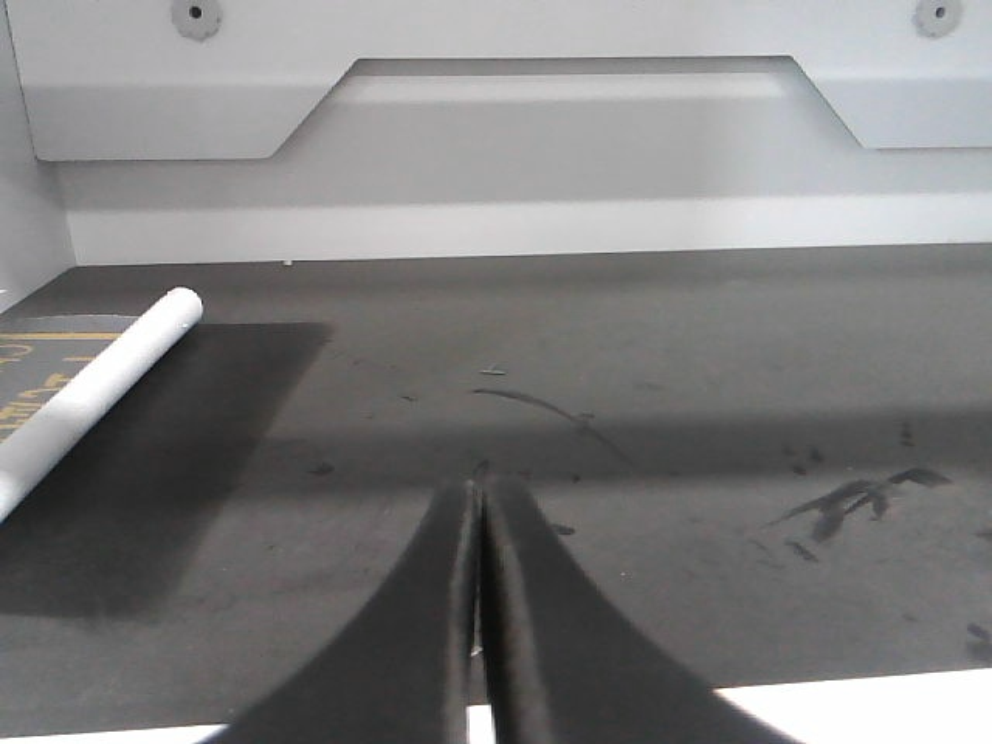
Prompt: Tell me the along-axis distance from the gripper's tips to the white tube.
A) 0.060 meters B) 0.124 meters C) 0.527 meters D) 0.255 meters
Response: D

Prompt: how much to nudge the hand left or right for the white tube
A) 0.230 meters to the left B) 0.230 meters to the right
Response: A

